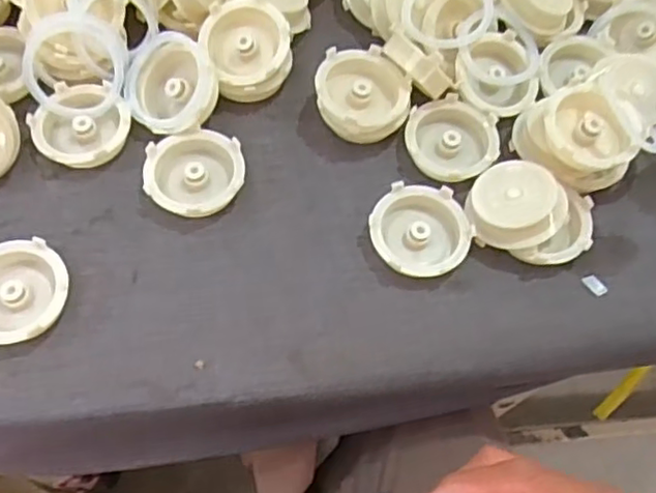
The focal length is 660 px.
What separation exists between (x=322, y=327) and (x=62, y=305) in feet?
0.465

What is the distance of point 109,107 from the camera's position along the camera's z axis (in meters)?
0.415

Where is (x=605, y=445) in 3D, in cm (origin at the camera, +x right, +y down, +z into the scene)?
(43.1, 30.9, 102.1)

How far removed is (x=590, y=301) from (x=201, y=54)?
273 mm

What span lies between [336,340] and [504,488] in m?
0.135

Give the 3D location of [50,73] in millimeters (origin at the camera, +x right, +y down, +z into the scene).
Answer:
(-175, -109, 414)

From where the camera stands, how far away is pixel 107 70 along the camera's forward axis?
41.6cm

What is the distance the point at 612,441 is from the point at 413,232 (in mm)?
811

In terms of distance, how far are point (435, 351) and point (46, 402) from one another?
0.209m

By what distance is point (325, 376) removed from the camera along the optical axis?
35.7cm

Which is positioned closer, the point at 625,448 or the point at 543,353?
the point at 543,353

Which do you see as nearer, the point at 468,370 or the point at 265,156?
the point at 468,370

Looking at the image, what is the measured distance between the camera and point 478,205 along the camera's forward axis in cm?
39.0

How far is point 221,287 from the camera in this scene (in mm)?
376

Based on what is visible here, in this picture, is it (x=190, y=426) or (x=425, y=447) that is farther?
(x=425, y=447)

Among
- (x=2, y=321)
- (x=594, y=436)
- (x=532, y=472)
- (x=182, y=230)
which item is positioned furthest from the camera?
(x=594, y=436)

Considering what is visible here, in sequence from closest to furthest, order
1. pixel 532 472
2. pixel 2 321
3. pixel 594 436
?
pixel 532 472
pixel 2 321
pixel 594 436

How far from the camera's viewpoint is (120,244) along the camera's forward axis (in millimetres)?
386

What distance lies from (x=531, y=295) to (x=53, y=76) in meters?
0.324

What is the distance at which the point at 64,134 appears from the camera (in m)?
0.414

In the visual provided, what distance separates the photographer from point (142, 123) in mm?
409

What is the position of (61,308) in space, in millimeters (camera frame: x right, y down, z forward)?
(-144, 33, 357)

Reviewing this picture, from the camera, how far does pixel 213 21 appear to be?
1.393 feet
